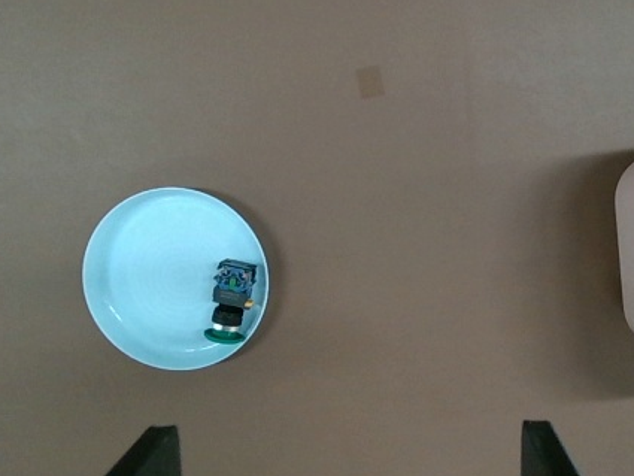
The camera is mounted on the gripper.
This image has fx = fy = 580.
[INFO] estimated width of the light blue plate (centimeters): 18.5
